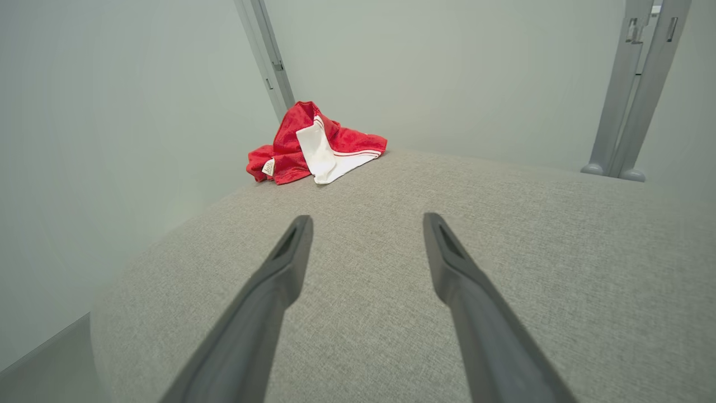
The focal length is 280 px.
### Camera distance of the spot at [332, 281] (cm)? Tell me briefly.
26 cm from the camera.

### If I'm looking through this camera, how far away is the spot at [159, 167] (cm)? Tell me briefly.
I'd say 77 cm.

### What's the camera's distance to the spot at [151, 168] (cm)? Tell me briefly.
About 76 cm from the camera.

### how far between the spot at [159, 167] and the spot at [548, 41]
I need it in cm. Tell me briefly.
I get 98 cm.

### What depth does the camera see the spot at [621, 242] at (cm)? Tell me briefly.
I'd estimate 23 cm.

